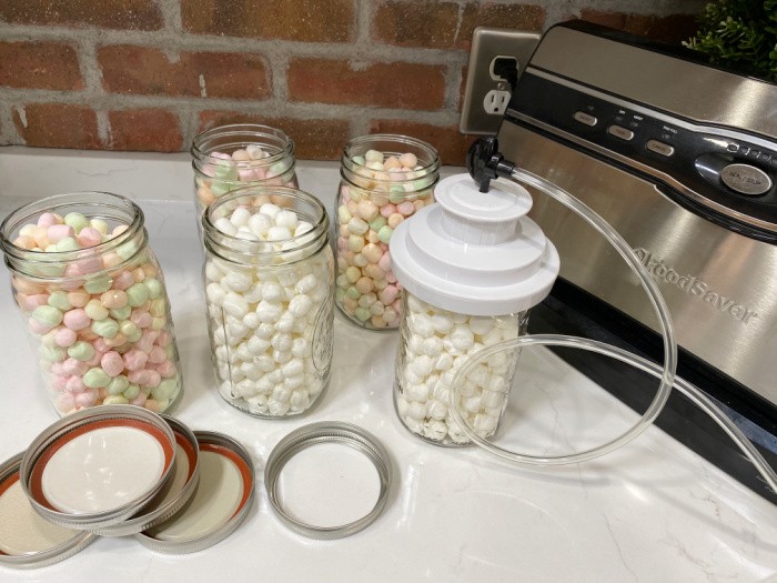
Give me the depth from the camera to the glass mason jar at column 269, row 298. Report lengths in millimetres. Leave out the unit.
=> 672
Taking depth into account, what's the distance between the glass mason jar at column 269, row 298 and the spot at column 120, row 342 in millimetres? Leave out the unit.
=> 106
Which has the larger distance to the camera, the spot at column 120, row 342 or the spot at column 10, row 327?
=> spot at column 10, row 327
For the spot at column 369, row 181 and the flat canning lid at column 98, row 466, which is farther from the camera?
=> spot at column 369, row 181
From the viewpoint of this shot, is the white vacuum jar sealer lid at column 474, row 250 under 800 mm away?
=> Yes.
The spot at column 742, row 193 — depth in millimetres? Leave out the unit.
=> 661
